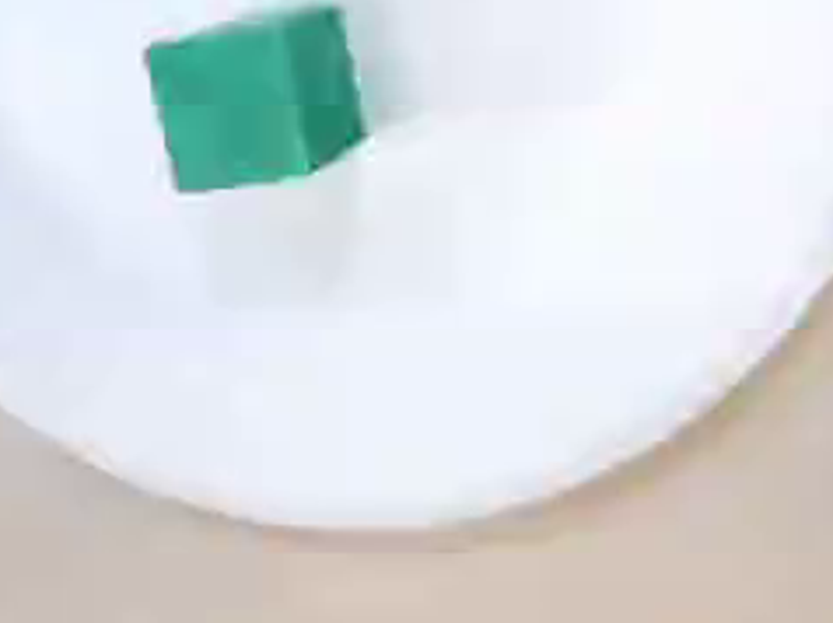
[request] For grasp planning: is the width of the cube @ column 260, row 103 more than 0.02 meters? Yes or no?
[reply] yes
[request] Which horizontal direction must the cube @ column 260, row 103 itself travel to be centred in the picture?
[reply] right
